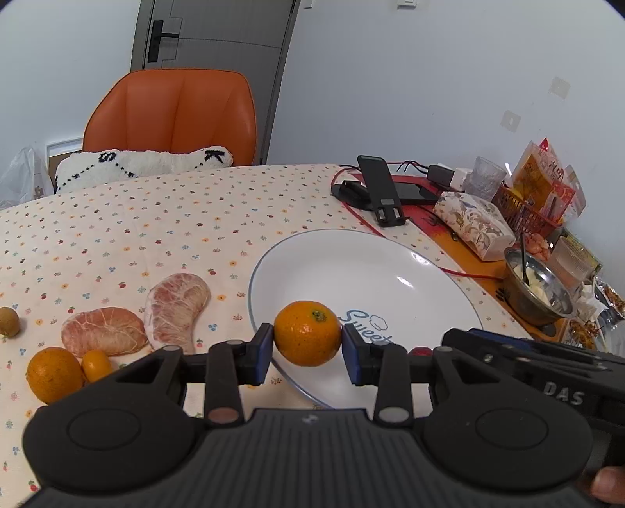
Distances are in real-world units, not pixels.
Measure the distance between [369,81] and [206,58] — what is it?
2.934 ft

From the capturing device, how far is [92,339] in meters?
0.16

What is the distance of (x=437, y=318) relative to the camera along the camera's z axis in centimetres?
26.1

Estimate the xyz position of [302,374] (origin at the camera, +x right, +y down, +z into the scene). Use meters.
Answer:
(-0.005, 0.075, 0.182)

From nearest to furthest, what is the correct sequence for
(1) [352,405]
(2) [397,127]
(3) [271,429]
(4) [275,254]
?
(3) [271,429] → (1) [352,405] → (4) [275,254] → (2) [397,127]

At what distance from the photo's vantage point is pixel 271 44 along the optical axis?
133.7 cm

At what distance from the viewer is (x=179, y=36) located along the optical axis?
1.04 m

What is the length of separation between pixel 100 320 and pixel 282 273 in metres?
0.16

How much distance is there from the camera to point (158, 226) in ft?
1.00

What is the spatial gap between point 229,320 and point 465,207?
1.351 ft

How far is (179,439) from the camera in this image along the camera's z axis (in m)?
0.05

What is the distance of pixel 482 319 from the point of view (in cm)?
29.6

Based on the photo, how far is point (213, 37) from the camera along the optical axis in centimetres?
114.0

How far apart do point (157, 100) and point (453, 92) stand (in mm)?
884

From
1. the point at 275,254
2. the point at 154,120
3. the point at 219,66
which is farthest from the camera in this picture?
the point at 219,66

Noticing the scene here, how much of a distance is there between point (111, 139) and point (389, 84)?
96.5 centimetres

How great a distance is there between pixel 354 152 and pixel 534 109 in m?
0.78

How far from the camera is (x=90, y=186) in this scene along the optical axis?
20.05 inches

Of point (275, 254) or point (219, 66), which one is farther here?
point (219, 66)

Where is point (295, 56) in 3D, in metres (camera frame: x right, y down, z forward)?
(-0.077, -1.160, 1.354)

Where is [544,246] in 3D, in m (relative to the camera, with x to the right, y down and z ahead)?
(0.503, -0.032, 0.473)

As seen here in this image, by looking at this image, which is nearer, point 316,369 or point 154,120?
point 316,369
